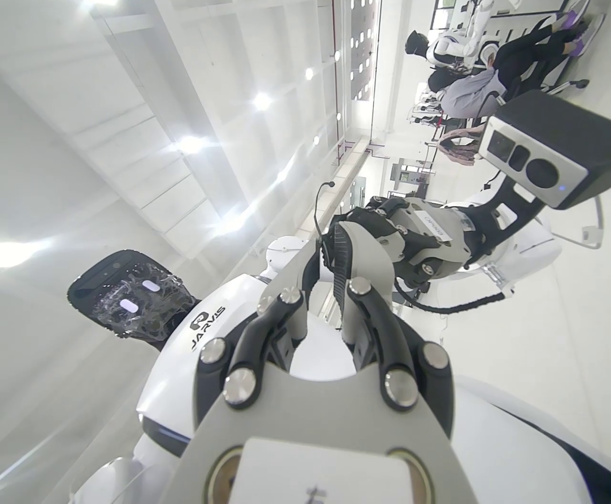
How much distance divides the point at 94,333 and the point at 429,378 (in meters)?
4.087

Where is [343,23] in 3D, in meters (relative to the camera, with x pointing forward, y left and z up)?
(4.868, -0.460, 4.866)

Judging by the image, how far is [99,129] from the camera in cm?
235.4

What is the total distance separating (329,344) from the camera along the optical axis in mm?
360

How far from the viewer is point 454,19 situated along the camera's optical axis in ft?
13.797

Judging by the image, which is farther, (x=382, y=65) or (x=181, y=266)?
(x=382, y=65)

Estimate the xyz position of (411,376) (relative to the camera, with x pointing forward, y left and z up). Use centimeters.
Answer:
(5.6, -2.3, -3.7)

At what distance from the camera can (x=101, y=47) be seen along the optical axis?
2.185 meters

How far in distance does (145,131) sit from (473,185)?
4807 mm

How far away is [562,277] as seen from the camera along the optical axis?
4.379ft

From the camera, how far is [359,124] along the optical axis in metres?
6.986

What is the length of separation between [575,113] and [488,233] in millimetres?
103

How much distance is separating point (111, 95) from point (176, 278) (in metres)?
3.164

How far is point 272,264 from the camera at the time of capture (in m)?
0.526

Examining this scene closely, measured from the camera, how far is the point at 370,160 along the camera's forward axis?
22.236 ft

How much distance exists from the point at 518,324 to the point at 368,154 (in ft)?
20.228

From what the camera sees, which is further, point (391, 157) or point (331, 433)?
point (391, 157)

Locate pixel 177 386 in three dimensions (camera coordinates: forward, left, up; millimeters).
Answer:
(308, 211, -218)

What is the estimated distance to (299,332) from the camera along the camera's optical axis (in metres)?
0.086

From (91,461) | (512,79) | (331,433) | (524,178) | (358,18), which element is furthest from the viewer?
(358,18)

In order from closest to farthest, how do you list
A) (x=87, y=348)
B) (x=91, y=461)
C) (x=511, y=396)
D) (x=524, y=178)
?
(x=524, y=178), (x=511, y=396), (x=87, y=348), (x=91, y=461)

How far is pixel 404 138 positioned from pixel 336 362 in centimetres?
716.7

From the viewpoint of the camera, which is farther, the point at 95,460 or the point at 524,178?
the point at 95,460
